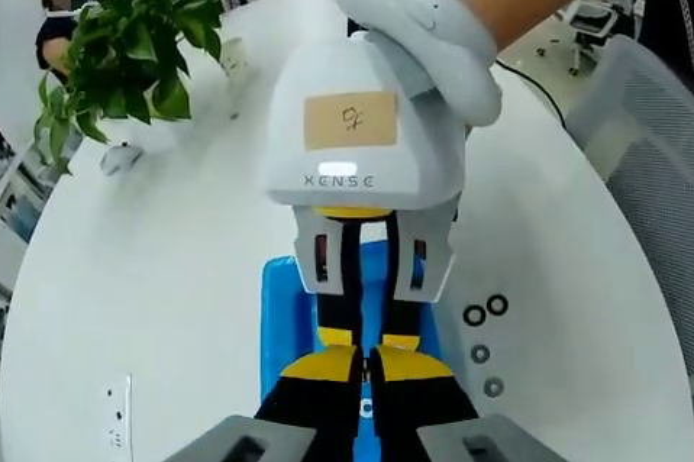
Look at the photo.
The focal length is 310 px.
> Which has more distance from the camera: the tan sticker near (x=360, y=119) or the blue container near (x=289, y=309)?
blue container
